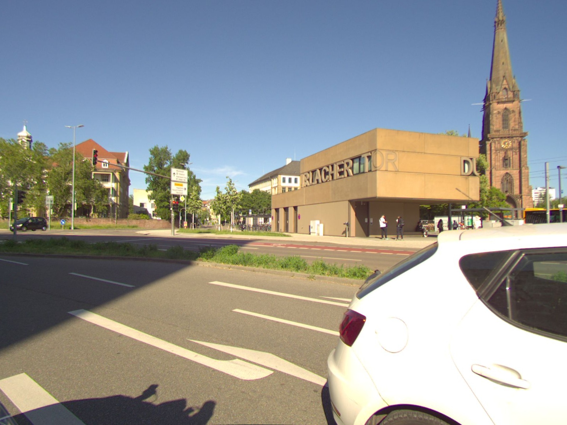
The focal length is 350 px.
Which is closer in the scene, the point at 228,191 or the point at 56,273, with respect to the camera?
the point at 56,273

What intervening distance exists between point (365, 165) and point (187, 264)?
60.2 ft

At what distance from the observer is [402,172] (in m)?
25.5

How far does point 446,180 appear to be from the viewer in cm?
2686

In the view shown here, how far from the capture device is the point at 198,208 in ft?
159

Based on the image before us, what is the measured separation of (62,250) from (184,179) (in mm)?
19516

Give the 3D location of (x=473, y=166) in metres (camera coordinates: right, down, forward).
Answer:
(14.23, -3.33, 27.84)

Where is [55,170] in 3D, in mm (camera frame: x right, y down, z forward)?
(-50820, -9052, 75169)

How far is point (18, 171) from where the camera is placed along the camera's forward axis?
232ft

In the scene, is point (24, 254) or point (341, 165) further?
point (341, 165)

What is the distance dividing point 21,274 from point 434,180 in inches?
1001

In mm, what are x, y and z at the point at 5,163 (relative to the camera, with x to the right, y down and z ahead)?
(-56910, -9761, 68302)

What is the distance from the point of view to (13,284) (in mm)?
7450

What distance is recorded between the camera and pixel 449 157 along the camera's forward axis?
1067 inches

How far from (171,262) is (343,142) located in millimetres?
20966

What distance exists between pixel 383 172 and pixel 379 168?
1.50 ft

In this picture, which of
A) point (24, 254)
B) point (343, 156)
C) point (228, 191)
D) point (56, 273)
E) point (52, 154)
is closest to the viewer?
point (56, 273)

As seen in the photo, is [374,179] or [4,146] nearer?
[374,179]

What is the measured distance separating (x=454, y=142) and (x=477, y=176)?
3101 millimetres

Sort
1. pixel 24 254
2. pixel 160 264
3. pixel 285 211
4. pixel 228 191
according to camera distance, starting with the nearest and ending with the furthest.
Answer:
pixel 160 264
pixel 24 254
pixel 228 191
pixel 285 211

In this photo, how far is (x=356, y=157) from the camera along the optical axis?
27370 mm

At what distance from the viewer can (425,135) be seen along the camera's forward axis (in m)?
26.4

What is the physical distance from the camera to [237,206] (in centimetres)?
3567
